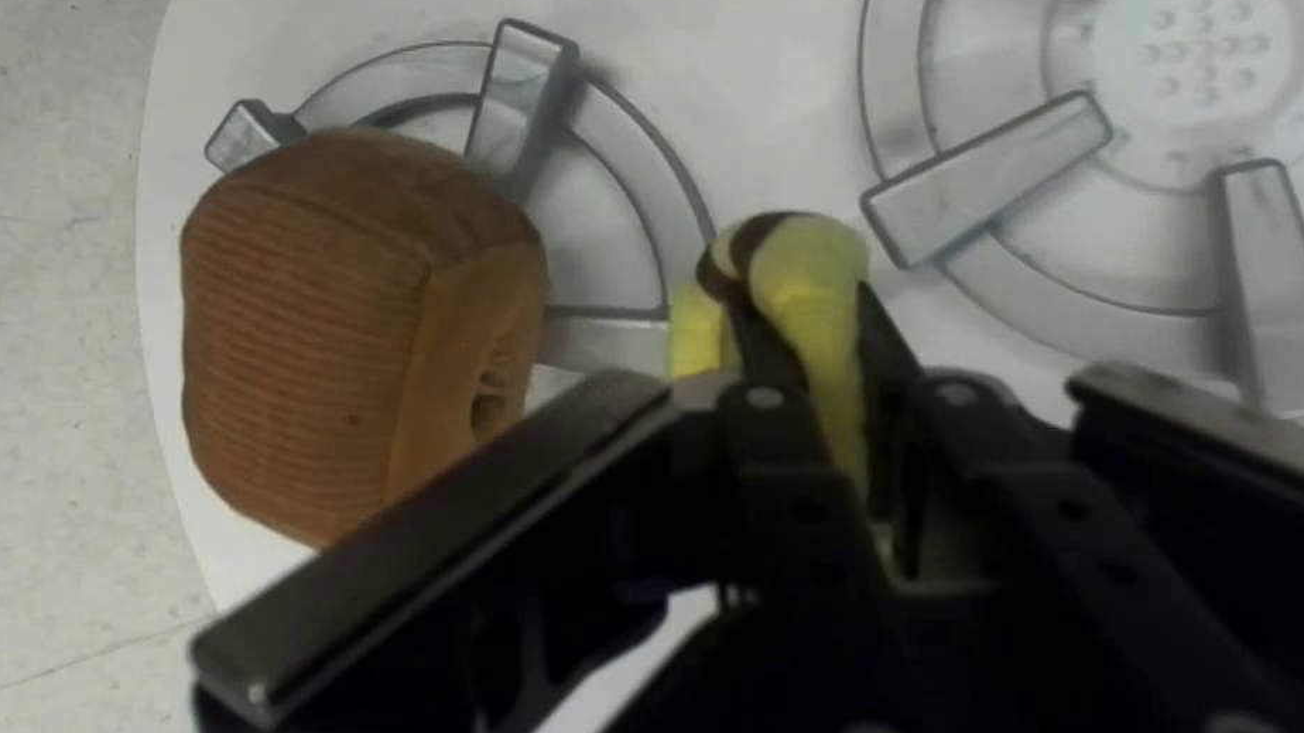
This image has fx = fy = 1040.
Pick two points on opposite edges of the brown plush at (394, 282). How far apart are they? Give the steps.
Actual size ≈ 7.4 cm
Edges: (184, 422), (514, 204)
Size in pixels = √((514 − 184)² + (422 − 204)²) = 396 px
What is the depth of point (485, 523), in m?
0.103
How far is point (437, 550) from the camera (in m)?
0.099
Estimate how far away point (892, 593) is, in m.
0.087
